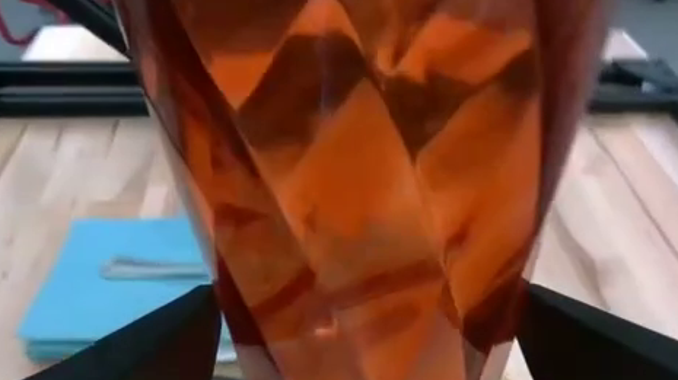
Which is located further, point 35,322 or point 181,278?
point 181,278

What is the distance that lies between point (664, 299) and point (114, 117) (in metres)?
0.511

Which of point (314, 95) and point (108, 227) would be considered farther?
point (108, 227)

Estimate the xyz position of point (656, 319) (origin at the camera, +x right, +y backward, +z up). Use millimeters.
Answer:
(231, -343, -95)

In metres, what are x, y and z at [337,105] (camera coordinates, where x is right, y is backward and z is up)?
(0.000, -0.065, 0.011)

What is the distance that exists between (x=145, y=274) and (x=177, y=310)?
27.1cm

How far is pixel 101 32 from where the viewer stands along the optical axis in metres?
0.411

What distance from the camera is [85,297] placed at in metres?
0.307

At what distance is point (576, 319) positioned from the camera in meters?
0.085

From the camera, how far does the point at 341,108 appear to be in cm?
6.5

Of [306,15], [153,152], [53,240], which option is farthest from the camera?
[153,152]

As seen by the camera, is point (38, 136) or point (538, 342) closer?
point (538, 342)

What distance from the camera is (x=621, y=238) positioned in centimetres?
39.8

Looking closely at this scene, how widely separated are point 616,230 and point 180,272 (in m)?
0.357

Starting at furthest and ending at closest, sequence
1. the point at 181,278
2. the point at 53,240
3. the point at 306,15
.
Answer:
1. the point at 53,240
2. the point at 181,278
3. the point at 306,15

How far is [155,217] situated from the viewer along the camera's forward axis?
0.383m

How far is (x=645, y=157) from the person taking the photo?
47.6cm

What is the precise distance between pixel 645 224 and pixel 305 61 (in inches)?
17.37

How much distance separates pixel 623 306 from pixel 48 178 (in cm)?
48.0

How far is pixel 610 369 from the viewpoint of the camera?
0.077m

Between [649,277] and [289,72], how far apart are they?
1.330 feet

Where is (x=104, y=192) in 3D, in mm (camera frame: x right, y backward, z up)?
(-202, -399, -3)

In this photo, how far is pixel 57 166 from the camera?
419mm
